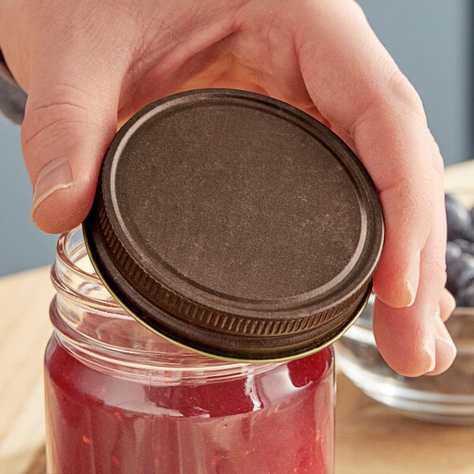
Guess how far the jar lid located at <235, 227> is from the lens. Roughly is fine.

28 centimeters

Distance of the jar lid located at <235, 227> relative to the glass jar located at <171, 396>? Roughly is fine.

5 centimeters

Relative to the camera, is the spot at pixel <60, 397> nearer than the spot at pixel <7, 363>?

yes

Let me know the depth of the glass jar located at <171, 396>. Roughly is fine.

30 centimeters

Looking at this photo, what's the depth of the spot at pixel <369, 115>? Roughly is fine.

35 centimeters

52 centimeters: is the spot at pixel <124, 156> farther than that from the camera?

no

